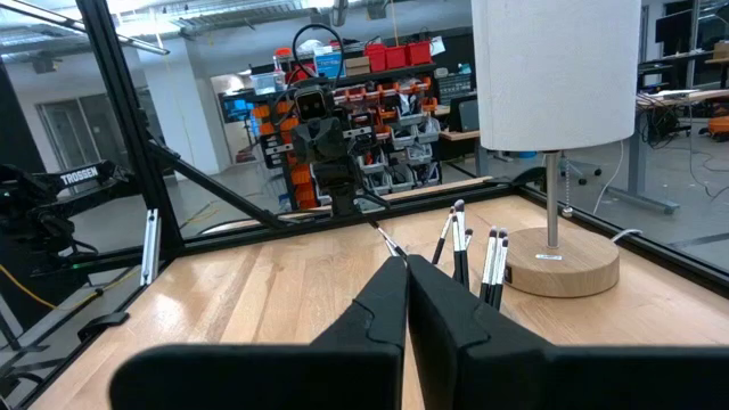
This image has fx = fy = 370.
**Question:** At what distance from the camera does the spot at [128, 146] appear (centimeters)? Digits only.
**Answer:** 66.0

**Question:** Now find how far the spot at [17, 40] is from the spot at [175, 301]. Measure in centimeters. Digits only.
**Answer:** 456.3

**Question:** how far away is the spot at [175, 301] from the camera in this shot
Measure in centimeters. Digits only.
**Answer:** 55.7

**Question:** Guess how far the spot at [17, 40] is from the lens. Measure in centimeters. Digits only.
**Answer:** 348.6

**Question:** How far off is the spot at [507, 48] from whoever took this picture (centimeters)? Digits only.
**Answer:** 35.2

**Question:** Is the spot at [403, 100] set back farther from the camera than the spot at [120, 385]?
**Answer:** yes

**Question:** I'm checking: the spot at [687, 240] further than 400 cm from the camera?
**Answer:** no

